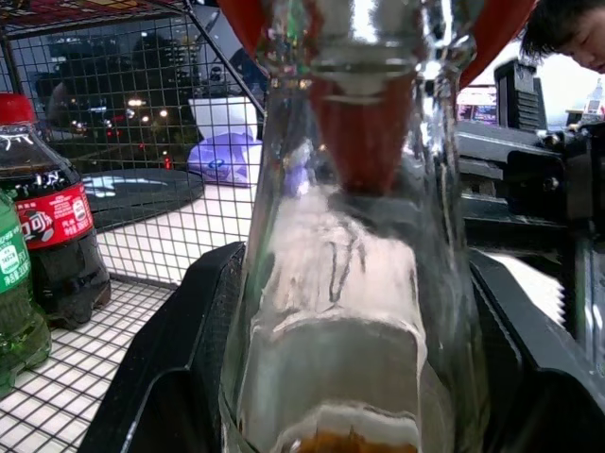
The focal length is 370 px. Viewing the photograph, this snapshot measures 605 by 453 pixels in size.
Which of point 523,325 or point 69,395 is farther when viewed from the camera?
point 69,395

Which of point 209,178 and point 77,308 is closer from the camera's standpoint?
point 77,308

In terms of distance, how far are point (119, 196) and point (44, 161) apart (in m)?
0.238

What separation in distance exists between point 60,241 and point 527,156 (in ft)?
0.867

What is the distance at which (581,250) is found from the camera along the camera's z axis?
103 mm

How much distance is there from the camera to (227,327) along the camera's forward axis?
74mm

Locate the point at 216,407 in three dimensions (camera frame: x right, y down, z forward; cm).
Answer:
(-1.6, 3.4, 6.9)

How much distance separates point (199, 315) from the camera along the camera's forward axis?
0.220 ft

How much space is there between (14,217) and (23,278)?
0.035 m

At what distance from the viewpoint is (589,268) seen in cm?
10.4

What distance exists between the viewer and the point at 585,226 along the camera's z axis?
0.335 feet

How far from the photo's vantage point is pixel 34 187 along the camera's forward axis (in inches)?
9.05

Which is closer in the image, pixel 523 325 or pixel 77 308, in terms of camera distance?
pixel 523 325

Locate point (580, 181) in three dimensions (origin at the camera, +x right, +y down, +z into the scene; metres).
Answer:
(0.077, -0.012, 0.102)

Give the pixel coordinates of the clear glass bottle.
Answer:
(351, 284)

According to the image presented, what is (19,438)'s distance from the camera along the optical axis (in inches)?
7.32

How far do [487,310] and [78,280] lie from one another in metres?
0.274

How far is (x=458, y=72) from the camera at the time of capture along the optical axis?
0.230 ft
